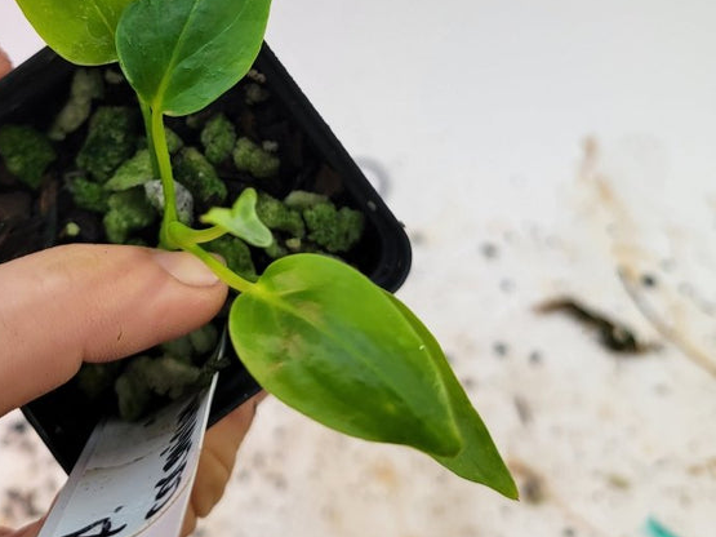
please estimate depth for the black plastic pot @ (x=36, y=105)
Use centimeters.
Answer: 20.8
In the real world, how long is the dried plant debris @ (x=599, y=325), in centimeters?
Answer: 2.6
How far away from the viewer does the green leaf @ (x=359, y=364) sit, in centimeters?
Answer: 15.5
